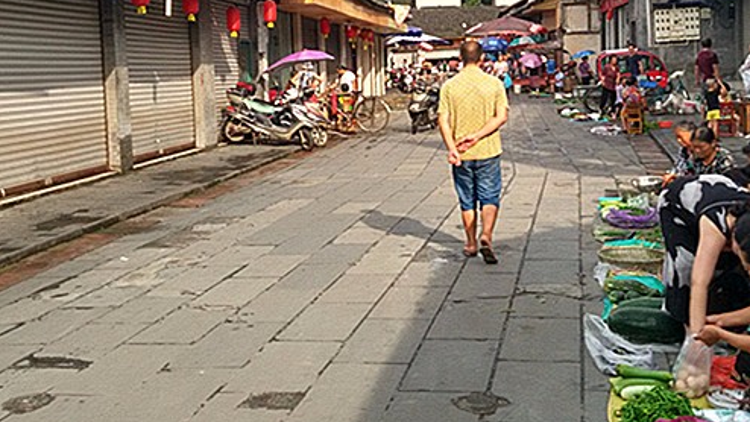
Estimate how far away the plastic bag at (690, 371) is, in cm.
409.0
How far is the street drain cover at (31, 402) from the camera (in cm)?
441.0
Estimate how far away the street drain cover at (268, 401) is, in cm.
431.2
